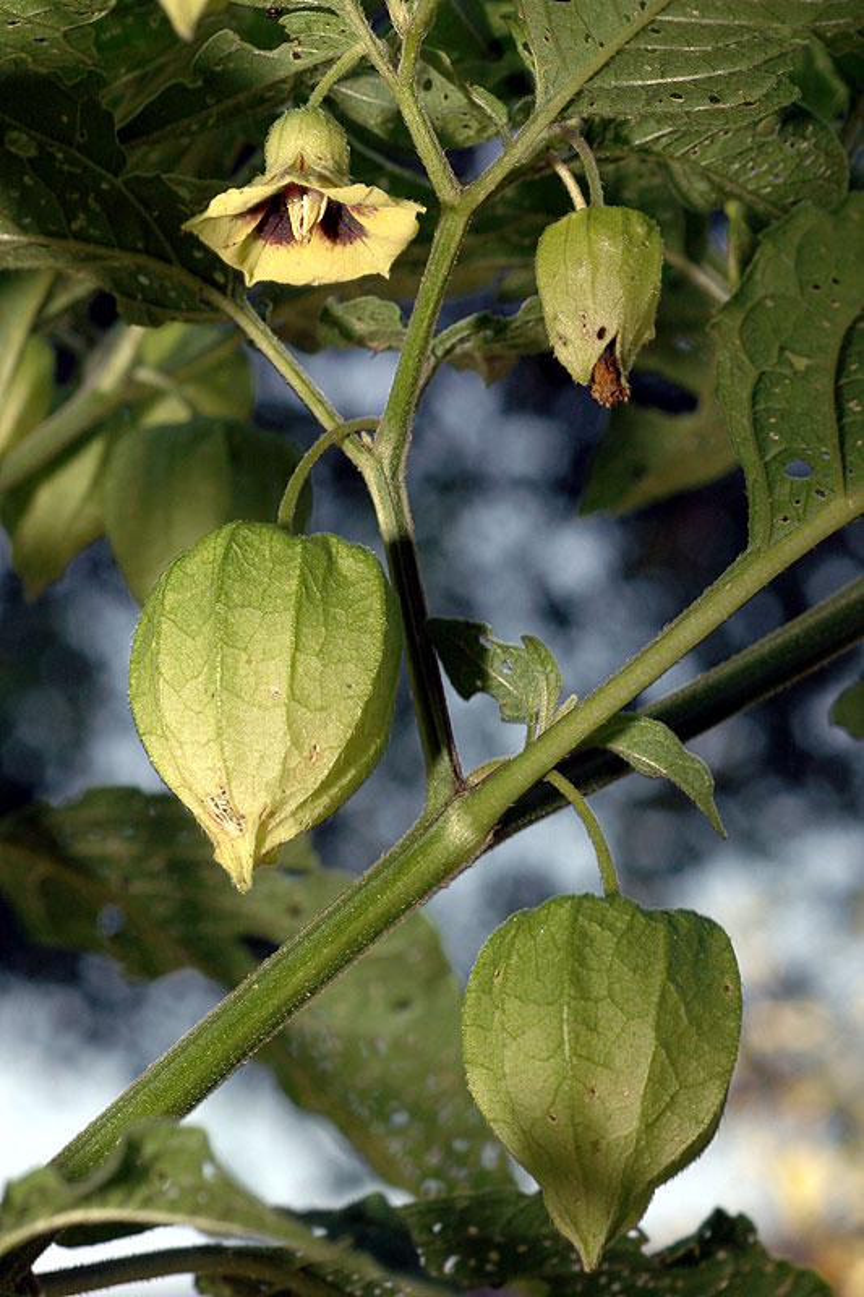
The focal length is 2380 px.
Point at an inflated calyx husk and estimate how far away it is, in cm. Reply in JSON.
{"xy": [266, 681], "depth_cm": 21.9}
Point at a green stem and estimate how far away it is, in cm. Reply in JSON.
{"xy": [412, 873], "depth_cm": 22.2}
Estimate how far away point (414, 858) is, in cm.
22.3
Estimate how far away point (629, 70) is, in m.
0.23
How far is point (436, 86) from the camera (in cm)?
25.8
